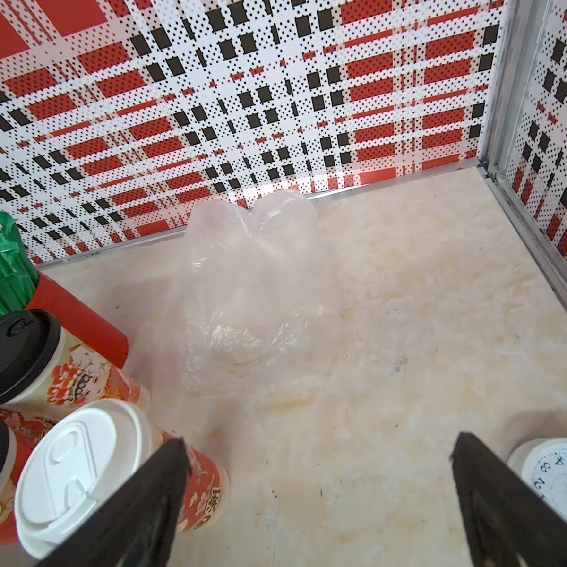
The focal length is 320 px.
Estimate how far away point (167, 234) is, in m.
0.66
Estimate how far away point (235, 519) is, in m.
0.33
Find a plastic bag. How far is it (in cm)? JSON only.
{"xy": [249, 329], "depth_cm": 45.8}
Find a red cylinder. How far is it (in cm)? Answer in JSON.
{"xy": [53, 300], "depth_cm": 38.2}
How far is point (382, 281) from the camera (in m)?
0.46
